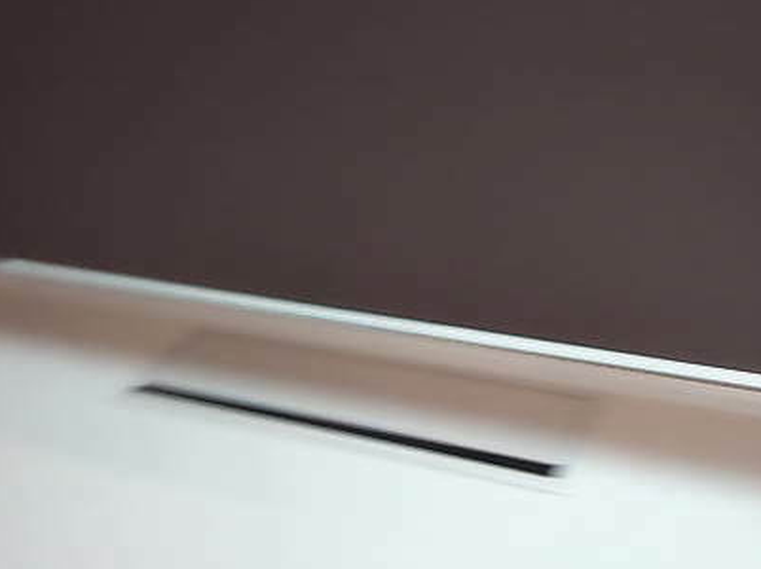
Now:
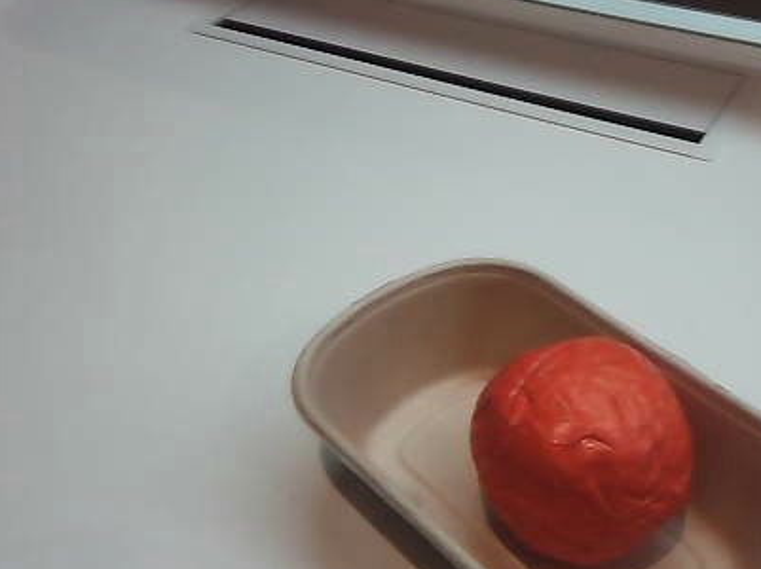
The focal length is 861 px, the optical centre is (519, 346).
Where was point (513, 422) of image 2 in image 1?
out of view
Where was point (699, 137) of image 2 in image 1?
[558, 470]
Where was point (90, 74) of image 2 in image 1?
[21, 461]
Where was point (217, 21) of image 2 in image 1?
[137, 387]
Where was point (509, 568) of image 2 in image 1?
out of view
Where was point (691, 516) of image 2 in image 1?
out of view
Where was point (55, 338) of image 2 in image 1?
out of view
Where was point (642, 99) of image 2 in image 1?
[508, 433]
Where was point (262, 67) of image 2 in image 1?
[177, 434]
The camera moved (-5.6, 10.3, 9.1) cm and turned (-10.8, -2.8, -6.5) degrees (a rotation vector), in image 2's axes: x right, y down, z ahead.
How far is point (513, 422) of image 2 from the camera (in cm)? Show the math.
In image 1: out of view, so can't triangulate
Estimated depth ≈ 26.9 cm
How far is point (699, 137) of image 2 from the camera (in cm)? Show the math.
In image 1: (558, 470)
Lens distortion: small
With the camera's turn undone = (558, 470) rotated by (10.8, 2.8, 6.5) degrees = (595, 313)
Parallax in y = 313 - 137 = 176 px
Pixels from centre = 313 - 346 = -33 px
Depth = (focal length × move down - pixels from centre × move ahead) / parallax = (861 × 10.3 - (-33) × 9.1) / 176 = (8868.3 - (-300.3)) / 176 = 9168.6 / 176 = 52.1 cm
